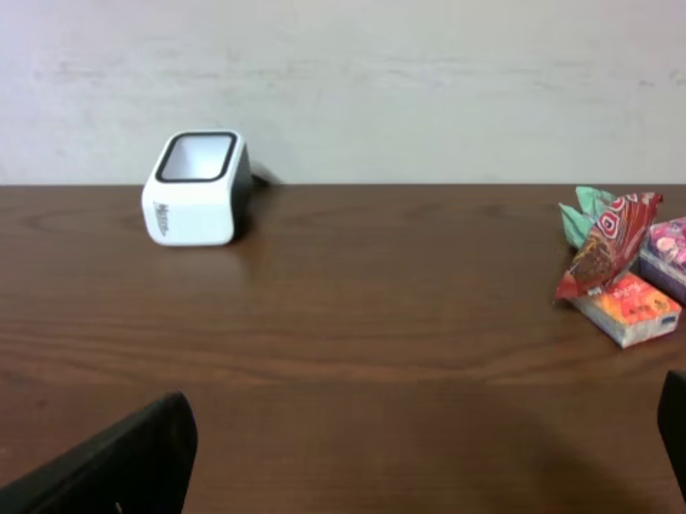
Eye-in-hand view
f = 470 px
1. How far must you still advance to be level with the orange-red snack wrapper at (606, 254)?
26.7 centimeters in the pointing direction.
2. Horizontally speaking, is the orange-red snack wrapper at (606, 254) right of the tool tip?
yes
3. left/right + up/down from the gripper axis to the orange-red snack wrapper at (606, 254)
Move the gripper 15.3 centimeters to the right and 8.3 centimeters down.
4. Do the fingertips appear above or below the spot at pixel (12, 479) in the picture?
In the picture, the fingertips are above the spot at pixel (12, 479).
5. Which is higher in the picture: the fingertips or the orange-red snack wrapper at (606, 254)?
The orange-red snack wrapper at (606, 254) is higher in the picture.
